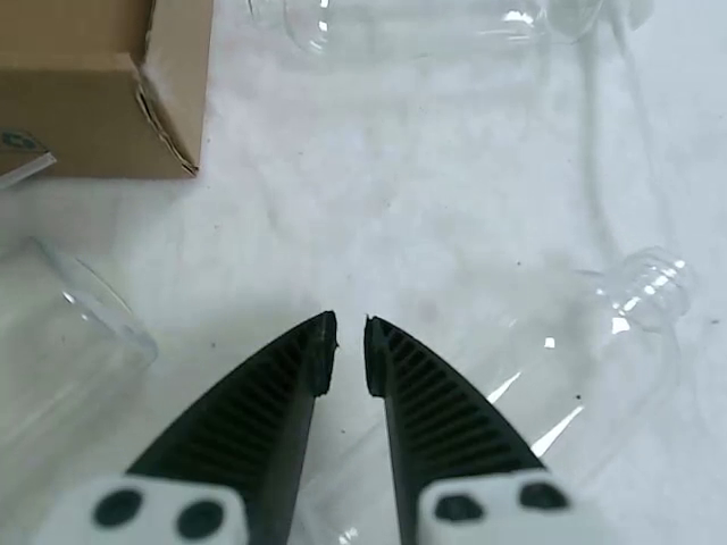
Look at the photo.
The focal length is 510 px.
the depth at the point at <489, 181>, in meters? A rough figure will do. 0.22
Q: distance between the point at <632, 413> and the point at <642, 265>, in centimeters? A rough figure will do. 6
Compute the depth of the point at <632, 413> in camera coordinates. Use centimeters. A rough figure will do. 19
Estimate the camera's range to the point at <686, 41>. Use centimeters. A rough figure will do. 25
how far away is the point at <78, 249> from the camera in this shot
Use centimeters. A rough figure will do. 19
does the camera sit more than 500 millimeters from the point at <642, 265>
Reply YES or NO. NO.
